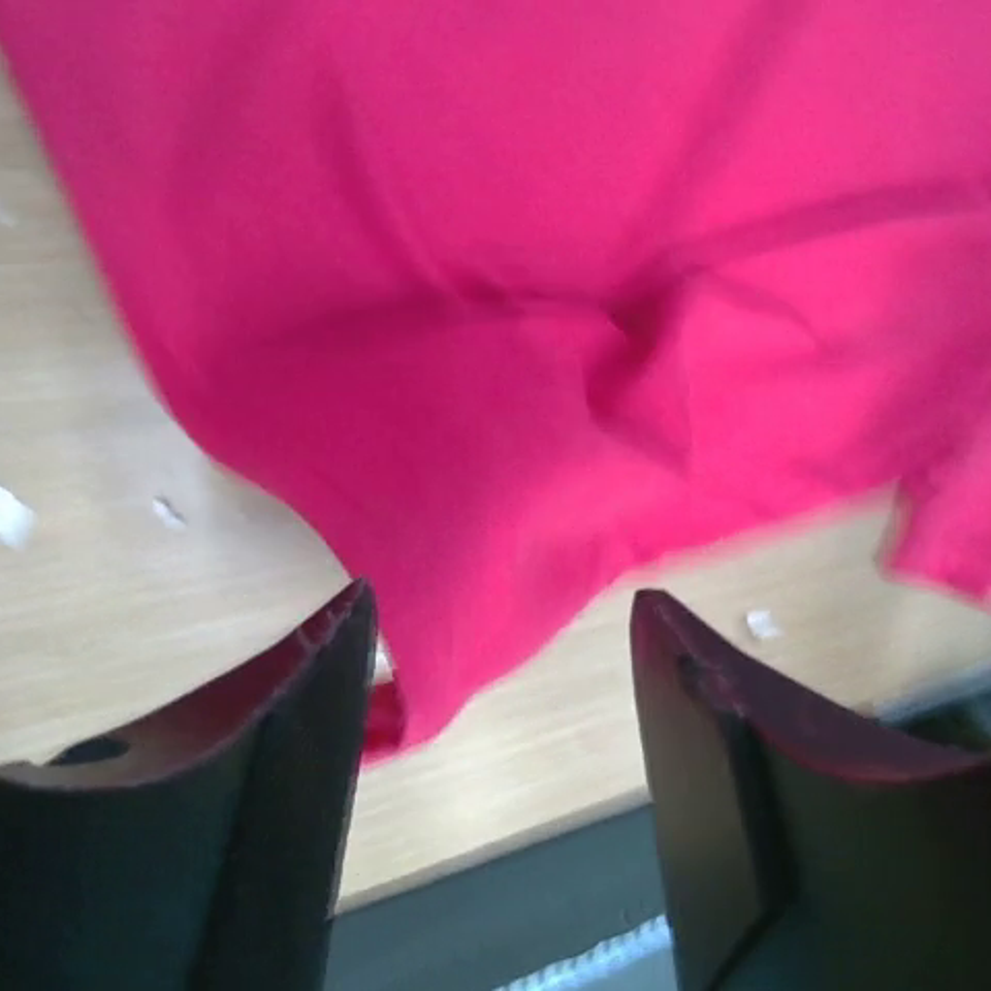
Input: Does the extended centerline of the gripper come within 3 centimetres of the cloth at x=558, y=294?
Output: no
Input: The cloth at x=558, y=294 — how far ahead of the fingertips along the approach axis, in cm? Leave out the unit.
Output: 17
